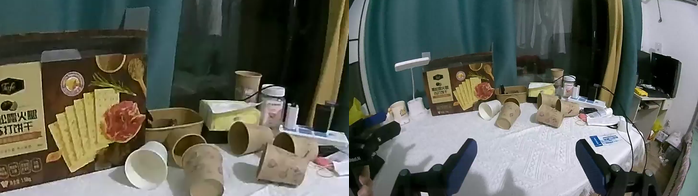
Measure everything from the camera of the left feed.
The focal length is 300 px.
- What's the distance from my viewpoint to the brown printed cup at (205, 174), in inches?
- 18.3in
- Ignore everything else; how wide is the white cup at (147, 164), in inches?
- 3.0in
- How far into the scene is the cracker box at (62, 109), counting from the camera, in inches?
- 18.6in
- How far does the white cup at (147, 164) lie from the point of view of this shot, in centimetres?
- 50.7cm
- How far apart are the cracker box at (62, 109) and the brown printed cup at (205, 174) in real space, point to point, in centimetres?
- 26.1cm
